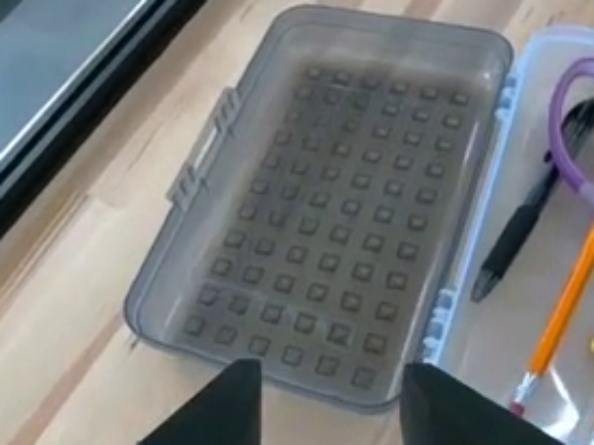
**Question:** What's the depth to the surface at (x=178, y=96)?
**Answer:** I'd say 42.4 cm.

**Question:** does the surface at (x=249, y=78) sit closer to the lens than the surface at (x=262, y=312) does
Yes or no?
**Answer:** no

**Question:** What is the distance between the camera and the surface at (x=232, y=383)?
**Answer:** It's roughly 9.4 cm from the lens.

